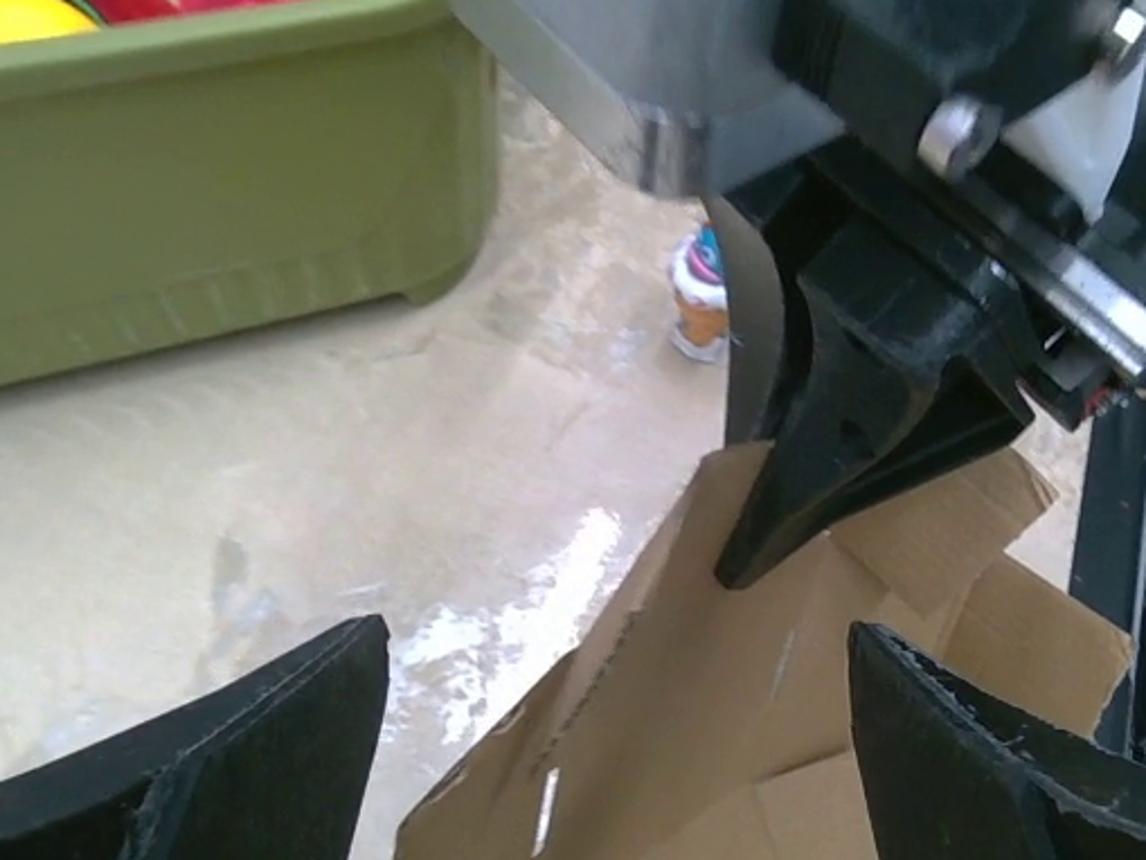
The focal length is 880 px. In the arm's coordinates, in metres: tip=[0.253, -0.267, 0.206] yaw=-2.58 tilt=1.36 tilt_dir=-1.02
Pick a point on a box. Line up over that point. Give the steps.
Box: pixel (645, 858)
Where the gripper would land: (607, 712)
Offset right in the picture ~ 0.016 m
Offset up in the picture ~ -0.011 m
Picture right, in the arm's axes = (cos(yaw), sin(yaw)) = (cos(-2.58), sin(-2.58)) = (-0.846, -0.533)
Picture up, in the arm's axes = (-sin(yaw), cos(yaw)) = (0.533, -0.846)
Move = offset right * picture right + offset up * picture up = 0.016 * (-0.846, -0.533) + (-0.011) * (0.533, -0.846) = (-0.019, 0.001) m
New position = tip + move = (0.253, -0.267) + (-0.019, 0.001) = (0.234, -0.266) m
Distance to move = sqrt((-0.019)**2 + 0.001**2) = 0.019 m
Already lined up (within 0.02 m)? 0.019 < 0.02, so yes
